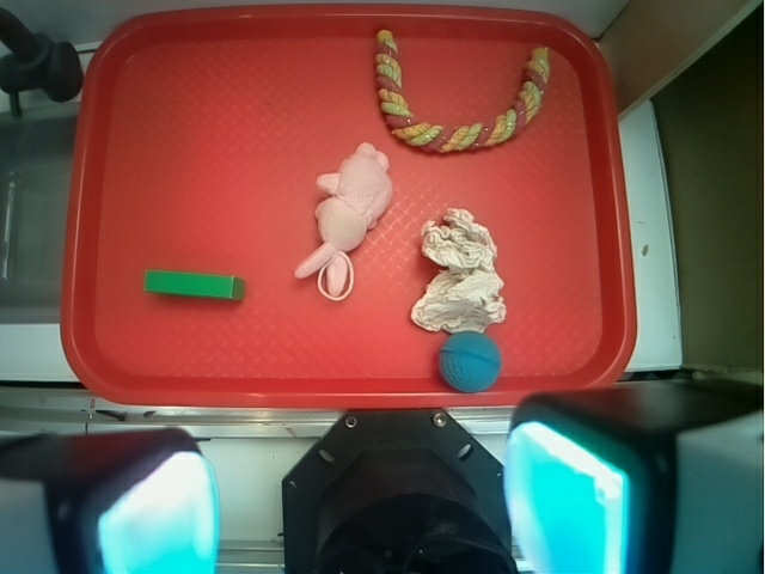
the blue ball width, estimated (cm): 4
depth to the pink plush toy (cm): 26
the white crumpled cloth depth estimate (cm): 27
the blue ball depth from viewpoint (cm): 27
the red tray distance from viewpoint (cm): 28
